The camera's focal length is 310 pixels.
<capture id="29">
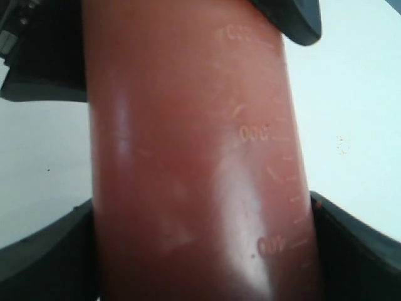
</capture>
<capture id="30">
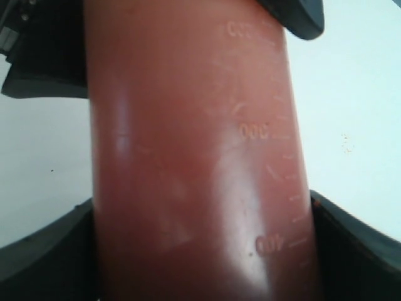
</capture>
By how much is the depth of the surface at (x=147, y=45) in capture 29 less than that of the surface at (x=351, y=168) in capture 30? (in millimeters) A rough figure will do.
188 mm

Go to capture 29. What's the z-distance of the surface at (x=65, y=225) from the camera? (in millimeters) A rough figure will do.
roughly 87 mm

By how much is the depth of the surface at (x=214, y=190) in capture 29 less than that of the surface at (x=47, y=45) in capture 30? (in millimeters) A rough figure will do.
37 mm

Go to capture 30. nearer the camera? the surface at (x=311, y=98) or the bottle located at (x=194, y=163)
the bottle located at (x=194, y=163)

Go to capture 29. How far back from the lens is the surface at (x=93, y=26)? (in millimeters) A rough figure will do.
roughly 96 mm

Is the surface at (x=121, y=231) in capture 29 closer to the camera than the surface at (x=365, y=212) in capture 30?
yes

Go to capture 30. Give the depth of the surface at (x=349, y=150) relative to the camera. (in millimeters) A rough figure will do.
roughly 282 mm

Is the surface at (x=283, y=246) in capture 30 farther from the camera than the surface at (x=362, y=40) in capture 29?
no

